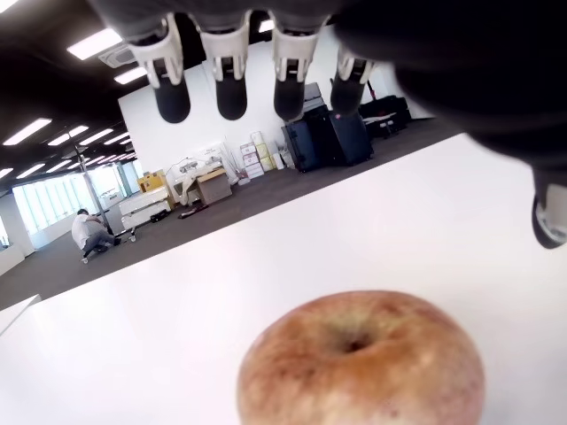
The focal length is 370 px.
[INFO] point (257, 365) camera distance (mm): 100
[INFO] camera proximity point (420, 377) vs point (417, 301): point (420, 377)
[INFO] lens-to-point (470, 389) distance (mm): 80
[INFO] point (376, 374) distance to camera (mm): 81
[INFO] depth of point (318, 390) (mm): 83
[INFO] 3D distance between point (420, 377) and point (471, 344) (mm): 25
[INFO] point (471, 344) depth estimate (mm): 92
